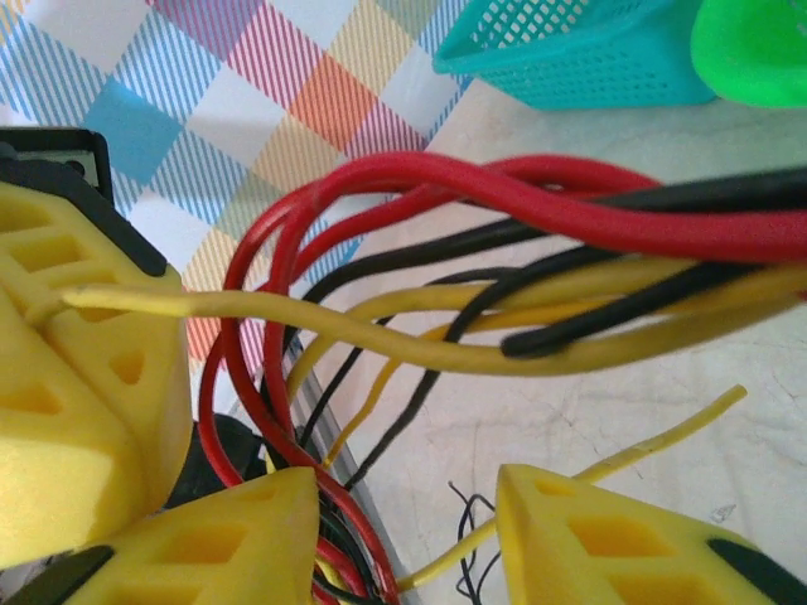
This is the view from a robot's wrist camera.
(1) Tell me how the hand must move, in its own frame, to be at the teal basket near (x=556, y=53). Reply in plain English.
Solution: It's 9.5 cm right, 7.7 cm up and 27.2 cm forward in the gripper's frame.
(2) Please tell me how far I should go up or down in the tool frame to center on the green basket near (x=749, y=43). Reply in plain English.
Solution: It's 8.0 cm up.
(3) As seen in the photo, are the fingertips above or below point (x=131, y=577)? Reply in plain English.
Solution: In the photo, the fingertips are above point (x=131, y=577).
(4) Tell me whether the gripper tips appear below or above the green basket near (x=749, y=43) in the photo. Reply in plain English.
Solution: In the photo, the gripper tips are below the green basket near (x=749, y=43).
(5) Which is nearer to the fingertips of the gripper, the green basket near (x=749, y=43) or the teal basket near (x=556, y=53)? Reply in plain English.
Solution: The green basket sits closer.
